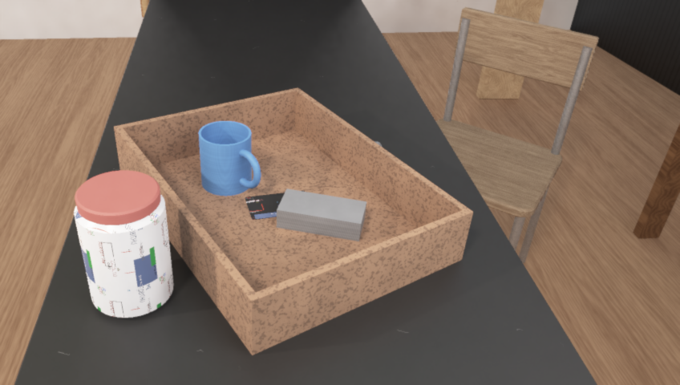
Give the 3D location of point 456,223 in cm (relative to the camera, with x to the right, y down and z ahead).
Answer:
(13.9, 3.7, 71.9)

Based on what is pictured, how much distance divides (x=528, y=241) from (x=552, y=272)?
0.496ft

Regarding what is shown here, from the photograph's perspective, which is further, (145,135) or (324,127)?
(324,127)

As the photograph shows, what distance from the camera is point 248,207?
824 mm

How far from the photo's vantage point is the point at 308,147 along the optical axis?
0.976 m

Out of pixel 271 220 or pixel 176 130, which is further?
pixel 176 130

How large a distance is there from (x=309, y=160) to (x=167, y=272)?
350 millimetres

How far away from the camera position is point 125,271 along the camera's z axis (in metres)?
0.604

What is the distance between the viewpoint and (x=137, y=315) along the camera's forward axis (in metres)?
0.640

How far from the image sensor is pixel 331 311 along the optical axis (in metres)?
0.659

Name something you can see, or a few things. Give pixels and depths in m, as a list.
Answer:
- jar (124,242): 0.585 m
- block (321,214): 0.774 m
- mug (227,160): 0.812 m

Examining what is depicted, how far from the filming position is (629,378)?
1.805 metres

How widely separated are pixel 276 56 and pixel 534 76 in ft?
3.160

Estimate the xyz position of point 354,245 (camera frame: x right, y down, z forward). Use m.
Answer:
(0.018, 0.067, 0.773)

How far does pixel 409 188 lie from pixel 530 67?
126.2 centimetres

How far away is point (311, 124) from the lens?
970mm

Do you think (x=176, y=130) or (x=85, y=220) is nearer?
(x=85, y=220)

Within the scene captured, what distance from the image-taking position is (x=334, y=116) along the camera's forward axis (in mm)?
913
